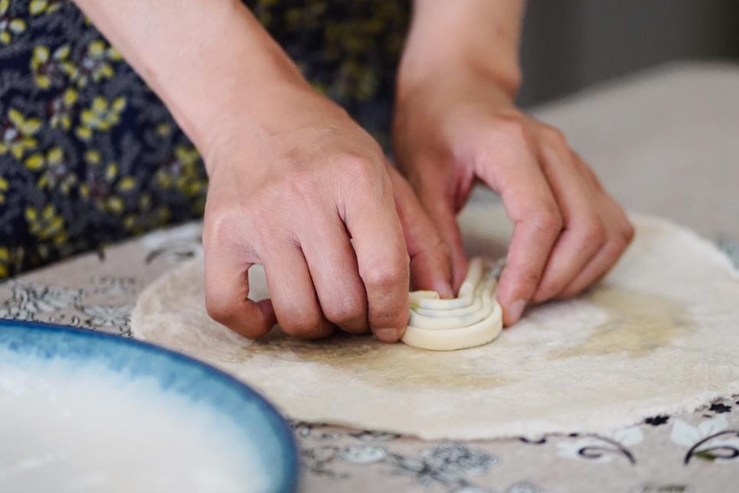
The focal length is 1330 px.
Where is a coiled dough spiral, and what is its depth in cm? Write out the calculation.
Location: (457, 313)
Edge pixels: (404, 343), (495, 291)
Size in the image = sqrt((495 - 404)^2 + (343 - 291)^2) = 105 px
True size: about 4.5 cm
Distance from the camera = focal length * true size / size in the image = 1330 * 4.5 / 105 = 57.0 cm
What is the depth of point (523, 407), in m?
0.517
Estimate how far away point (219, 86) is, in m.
0.579
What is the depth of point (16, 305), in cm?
61.1
